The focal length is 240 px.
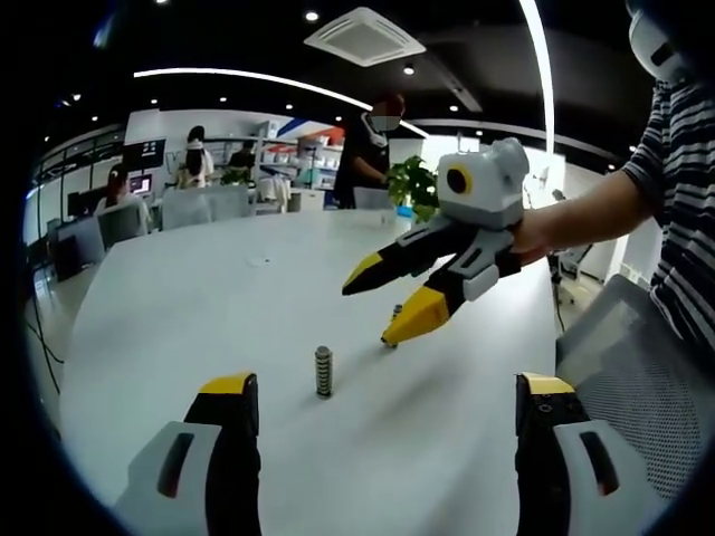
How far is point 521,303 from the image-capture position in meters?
0.461

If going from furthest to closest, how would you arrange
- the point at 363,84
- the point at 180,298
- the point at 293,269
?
the point at 363,84, the point at 293,269, the point at 180,298

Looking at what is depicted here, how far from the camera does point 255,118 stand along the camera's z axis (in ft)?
11.611

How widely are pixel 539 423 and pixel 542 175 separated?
419.7 cm

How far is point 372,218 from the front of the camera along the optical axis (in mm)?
1216

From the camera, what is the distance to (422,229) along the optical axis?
0.755 feet

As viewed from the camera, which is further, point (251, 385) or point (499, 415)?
point (499, 415)

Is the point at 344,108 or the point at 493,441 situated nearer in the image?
the point at 493,441

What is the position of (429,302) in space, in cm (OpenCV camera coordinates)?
(3.2, 1.7, 15.1)

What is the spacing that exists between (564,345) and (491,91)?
368.4 cm

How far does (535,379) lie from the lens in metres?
0.088

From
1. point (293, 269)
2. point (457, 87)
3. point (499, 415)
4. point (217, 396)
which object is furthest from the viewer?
point (457, 87)

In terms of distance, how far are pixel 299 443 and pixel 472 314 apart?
0.344 metres

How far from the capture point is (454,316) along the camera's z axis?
381 millimetres

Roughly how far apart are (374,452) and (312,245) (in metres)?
0.592

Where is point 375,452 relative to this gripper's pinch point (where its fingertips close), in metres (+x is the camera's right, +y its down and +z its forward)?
(-0.007, 0.087, 0.039)

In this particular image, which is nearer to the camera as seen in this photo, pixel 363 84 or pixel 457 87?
pixel 457 87

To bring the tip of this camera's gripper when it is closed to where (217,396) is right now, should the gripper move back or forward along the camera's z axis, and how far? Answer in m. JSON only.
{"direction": "back", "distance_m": 0.046}

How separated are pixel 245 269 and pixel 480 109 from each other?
162.09 inches

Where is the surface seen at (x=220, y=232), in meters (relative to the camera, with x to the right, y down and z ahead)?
(-0.578, -0.157, 0.707)

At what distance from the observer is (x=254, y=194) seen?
2.436 m

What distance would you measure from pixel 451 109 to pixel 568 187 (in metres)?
2.484

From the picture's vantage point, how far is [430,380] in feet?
0.796

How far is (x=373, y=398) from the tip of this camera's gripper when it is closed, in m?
0.115

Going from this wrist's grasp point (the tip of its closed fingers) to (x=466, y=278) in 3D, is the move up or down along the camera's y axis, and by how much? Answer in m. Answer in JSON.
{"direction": "up", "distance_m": 0.057}

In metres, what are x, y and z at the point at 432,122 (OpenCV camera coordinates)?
(0.985, -2.853, 3.641)

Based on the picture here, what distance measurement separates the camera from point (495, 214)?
0.178 m
